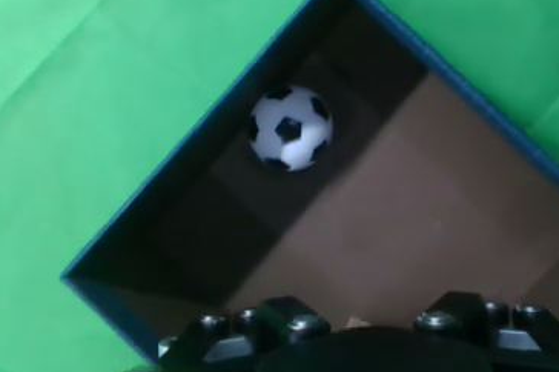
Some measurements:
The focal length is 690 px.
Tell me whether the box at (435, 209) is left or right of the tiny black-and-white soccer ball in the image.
Right
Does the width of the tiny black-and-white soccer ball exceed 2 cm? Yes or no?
Yes
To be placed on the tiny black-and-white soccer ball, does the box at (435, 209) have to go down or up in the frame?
Up
